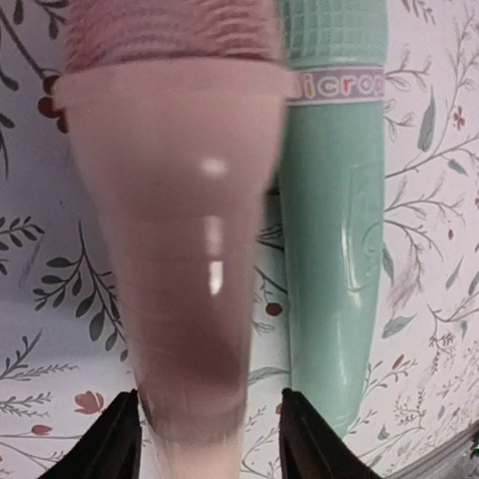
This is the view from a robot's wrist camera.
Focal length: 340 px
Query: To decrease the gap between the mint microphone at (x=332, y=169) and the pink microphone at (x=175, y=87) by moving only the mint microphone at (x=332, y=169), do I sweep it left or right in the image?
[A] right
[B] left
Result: [B] left
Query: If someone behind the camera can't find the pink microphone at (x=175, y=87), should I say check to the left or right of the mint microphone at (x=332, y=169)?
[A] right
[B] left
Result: [B] left
